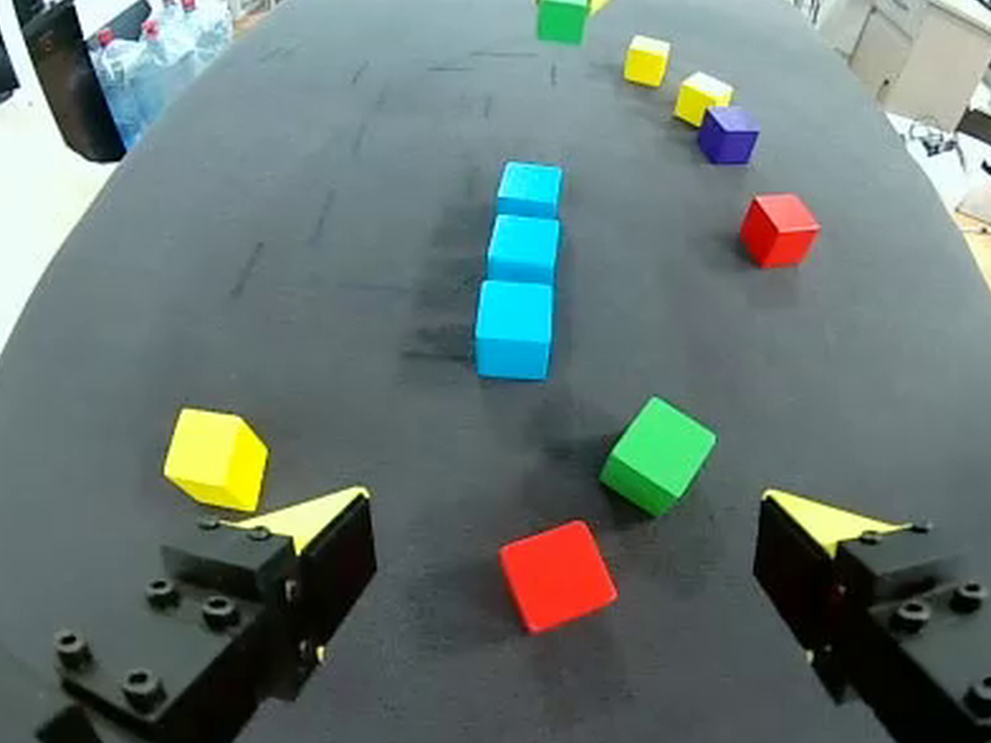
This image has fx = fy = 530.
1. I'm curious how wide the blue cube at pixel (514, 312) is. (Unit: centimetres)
2.9
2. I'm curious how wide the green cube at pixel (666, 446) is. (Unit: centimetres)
3.1
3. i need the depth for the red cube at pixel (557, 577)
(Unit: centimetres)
15.3
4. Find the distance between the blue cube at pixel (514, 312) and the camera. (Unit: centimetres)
21.7
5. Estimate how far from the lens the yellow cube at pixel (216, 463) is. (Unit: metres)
0.160
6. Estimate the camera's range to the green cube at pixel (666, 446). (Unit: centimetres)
18.6
